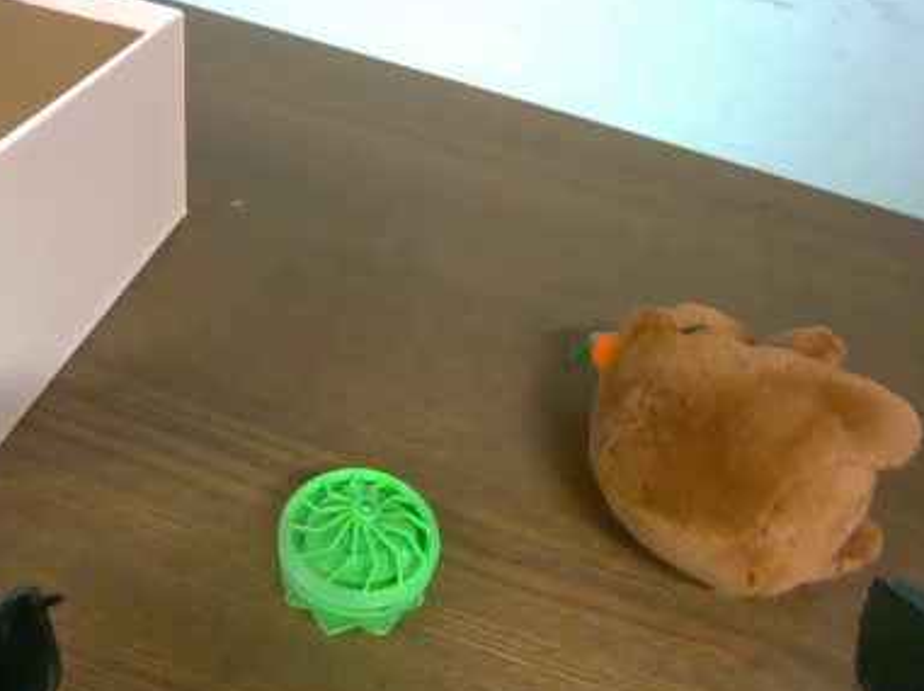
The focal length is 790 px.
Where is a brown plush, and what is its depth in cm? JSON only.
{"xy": [748, 454], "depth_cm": 25.0}
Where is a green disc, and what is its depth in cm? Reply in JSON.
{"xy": [360, 544], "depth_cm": 24.7}
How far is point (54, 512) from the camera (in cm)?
26.3
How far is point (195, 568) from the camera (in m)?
0.259
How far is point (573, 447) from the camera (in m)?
0.335
